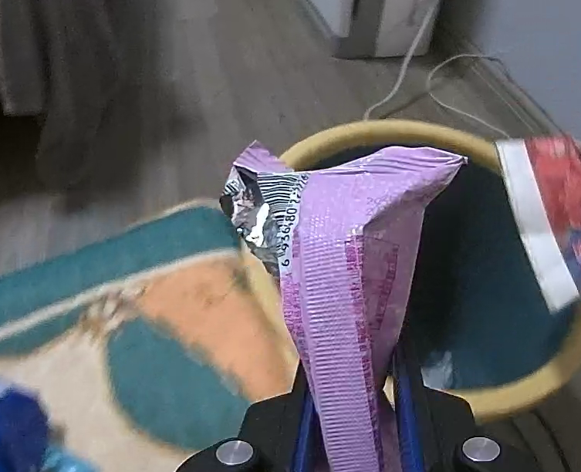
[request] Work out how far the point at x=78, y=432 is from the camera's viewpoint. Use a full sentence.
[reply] The estimated depth of the point at x=78, y=432 from the camera is 24.7 centimetres.
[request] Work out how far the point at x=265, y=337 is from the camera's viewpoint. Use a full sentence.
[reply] The estimated depth of the point at x=265, y=337 from the camera is 28.7 centimetres.
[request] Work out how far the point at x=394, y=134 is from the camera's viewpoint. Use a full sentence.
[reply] The estimated depth of the point at x=394, y=134 from the camera is 39.1 centimetres.
